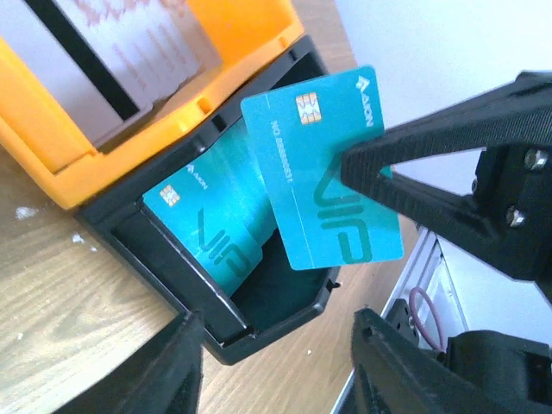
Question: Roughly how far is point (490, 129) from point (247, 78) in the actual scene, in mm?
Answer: 119 millimetres

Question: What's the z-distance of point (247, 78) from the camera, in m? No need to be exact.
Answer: 0.18 metres

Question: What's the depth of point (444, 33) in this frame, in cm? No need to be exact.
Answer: 45 centimetres

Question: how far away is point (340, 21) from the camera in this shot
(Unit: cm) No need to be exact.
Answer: 46 centimetres

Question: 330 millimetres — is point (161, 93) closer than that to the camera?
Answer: Yes

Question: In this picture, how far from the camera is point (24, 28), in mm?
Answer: 159 millimetres

